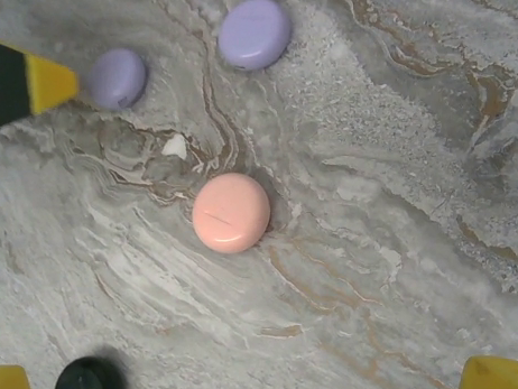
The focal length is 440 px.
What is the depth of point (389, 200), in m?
0.242
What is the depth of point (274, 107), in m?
0.287
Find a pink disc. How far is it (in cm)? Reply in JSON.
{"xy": [230, 214], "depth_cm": 25.9}
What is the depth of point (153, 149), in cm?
32.1
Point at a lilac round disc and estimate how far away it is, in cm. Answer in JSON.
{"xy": [255, 35], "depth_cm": 28.5}
